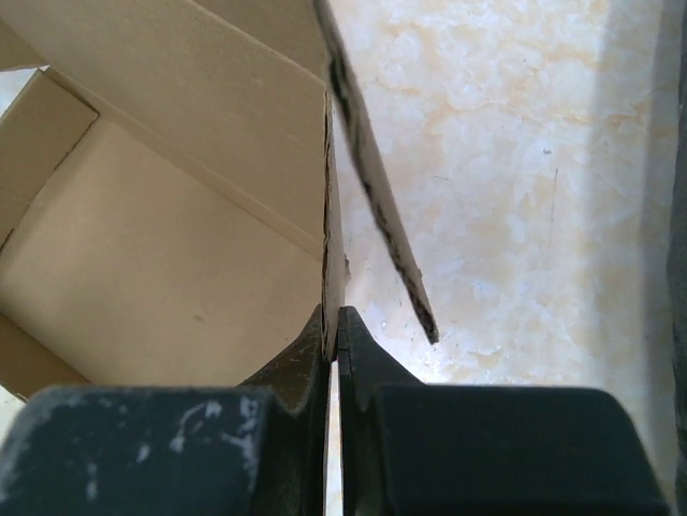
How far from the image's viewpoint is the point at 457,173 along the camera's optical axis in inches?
13.64

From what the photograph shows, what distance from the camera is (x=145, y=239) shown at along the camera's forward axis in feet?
1.106

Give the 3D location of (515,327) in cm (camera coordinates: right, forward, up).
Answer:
(13.8, 33.5, -5.3)

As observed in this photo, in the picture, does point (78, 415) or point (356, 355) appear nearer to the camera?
point (78, 415)

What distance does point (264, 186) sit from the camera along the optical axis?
0.256 metres

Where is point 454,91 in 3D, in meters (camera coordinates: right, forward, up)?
(0.094, 0.353, 0.143)

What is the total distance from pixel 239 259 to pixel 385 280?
11.7 centimetres

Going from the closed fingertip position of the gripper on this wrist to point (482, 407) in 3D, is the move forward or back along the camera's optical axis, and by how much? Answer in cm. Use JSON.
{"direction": "back", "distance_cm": 11.6}

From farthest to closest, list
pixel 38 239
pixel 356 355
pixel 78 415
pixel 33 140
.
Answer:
pixel 38 239
pixel 33 140
pixel 356 355
pixel 78 415

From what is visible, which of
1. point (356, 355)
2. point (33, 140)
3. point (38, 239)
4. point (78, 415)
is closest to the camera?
point (78, 415)

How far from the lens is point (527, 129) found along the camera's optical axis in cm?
35.0

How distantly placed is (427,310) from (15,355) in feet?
1.058

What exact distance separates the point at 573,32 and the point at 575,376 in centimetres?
29.0

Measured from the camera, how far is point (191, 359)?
0.326 meters

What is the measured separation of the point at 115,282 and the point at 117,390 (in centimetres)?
34.4

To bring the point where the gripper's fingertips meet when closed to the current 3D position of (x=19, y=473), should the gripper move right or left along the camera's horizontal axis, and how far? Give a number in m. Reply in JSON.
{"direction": "left", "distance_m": 0.020}

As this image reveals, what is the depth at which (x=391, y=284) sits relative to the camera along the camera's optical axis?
33.8 centimetres

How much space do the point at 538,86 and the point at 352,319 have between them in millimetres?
325

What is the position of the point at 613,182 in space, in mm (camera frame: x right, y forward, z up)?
(224, 345, 66)

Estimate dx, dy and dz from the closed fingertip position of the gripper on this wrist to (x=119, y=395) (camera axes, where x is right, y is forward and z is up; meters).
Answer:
(-0.014, -0.115, 0.009)

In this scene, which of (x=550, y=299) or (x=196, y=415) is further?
(x=550, y=299)

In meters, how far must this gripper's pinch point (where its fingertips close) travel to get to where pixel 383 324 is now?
0.192

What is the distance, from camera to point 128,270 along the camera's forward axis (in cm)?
33.6

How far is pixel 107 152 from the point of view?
34.3 cm

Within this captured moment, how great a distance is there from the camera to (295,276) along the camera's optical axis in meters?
0.327

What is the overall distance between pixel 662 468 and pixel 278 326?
12.53 inches

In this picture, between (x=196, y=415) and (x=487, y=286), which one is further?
(x=487, y=286)
